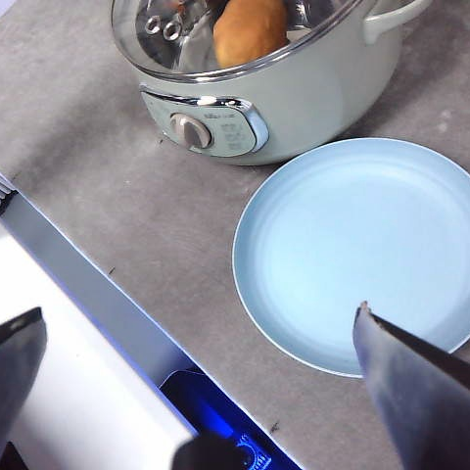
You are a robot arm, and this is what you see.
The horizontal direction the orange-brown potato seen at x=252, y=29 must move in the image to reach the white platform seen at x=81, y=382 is left.
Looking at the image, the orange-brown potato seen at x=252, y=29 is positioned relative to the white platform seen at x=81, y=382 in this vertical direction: up.
